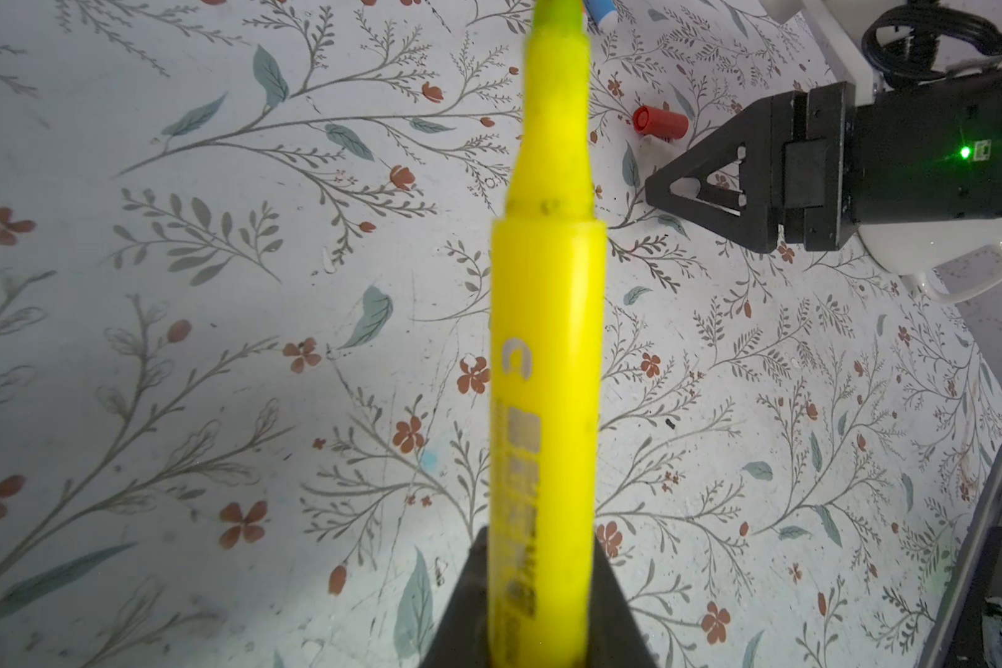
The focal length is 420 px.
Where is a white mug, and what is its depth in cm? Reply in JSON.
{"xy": [916, 246], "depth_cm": 37.2}
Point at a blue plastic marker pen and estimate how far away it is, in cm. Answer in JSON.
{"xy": [597, 0], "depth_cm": 29.2}
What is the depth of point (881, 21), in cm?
17.8
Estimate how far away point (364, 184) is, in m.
0.190
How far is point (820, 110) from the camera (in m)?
0.173
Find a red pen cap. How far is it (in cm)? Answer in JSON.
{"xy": [668, 124], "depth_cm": 28.9}
